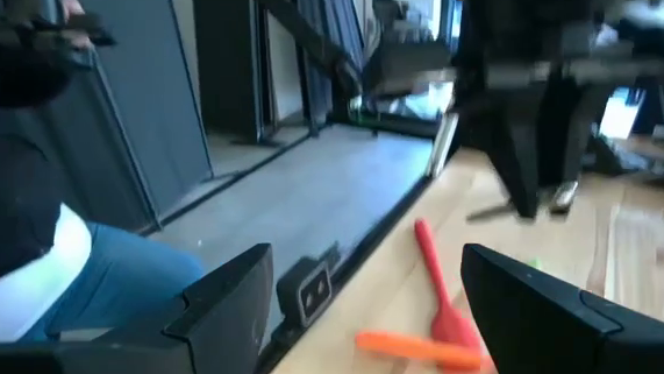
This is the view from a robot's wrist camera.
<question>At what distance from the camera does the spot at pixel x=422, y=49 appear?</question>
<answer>18.1 centimetres</answer>
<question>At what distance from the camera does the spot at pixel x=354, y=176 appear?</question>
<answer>224.3 centimetres</answer>
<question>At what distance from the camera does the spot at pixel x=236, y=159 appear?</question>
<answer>253.8 centimetres</answer>
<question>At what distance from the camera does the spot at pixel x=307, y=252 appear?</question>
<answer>166.6 centimetres</answer>
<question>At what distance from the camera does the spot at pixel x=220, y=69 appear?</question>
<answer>263.4 centimetres</answer>
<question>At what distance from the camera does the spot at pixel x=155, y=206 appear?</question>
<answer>190.5 centimetres</answer>
